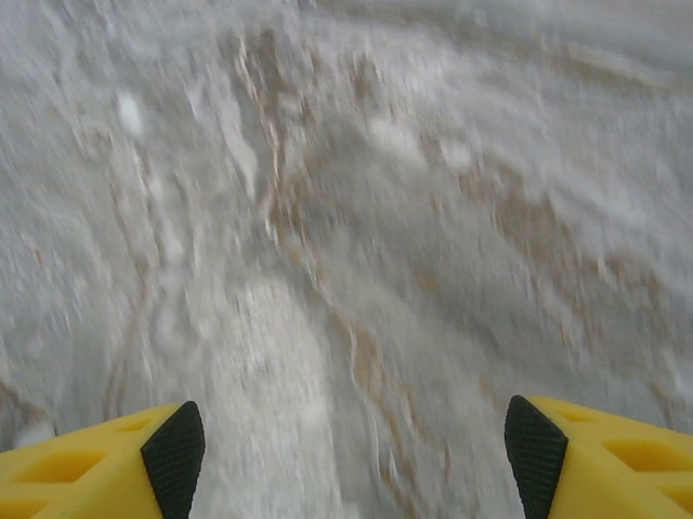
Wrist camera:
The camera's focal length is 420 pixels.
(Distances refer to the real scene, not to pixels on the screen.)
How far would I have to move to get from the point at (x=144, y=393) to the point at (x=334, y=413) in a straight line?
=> 3.4 inches.
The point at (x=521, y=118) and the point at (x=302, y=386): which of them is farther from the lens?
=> The point at (x=521, y=118).
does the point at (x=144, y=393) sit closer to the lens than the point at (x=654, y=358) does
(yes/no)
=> No.
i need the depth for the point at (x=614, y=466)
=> 2.4 inches.
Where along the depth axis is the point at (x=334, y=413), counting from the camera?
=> 6.9 inches.
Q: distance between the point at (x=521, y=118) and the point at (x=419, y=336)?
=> 4.7 inches.
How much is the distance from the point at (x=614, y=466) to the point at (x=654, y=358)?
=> 5.2 inches.
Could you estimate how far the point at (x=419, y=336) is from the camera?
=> 7.1 inches.
